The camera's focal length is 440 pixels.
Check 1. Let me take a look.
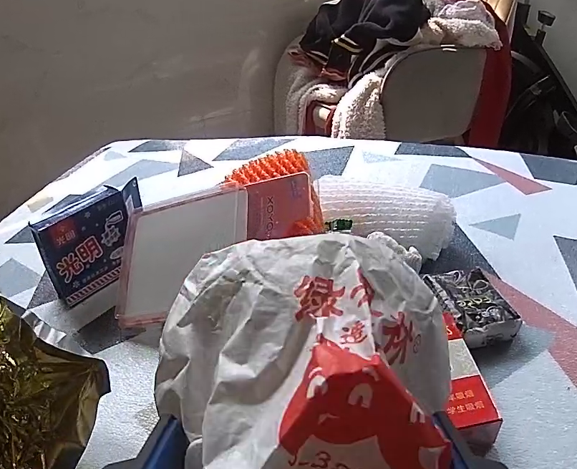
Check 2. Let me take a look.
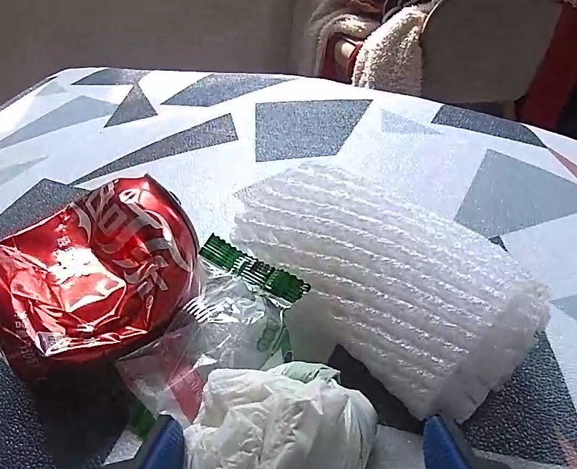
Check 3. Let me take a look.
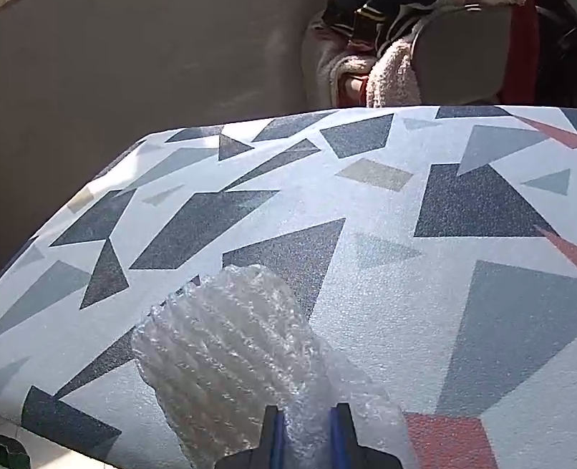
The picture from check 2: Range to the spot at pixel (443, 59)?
26.5 inches.
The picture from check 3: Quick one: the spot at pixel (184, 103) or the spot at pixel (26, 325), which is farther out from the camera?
The spot at pixel (184, 103).
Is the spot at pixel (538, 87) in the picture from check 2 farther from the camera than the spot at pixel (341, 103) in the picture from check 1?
Nope.
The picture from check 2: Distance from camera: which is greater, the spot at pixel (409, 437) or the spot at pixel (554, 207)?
The spot at pixel (554, 207).
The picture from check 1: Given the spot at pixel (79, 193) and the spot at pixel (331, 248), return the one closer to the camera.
The spot at pixel (331, 248).
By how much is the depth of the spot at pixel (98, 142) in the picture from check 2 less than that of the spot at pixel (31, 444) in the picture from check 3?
19.9 inches.
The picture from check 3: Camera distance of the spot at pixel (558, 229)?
12.1 inches.
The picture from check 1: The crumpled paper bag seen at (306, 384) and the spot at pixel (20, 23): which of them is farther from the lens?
The spot at pixel (20, 23).
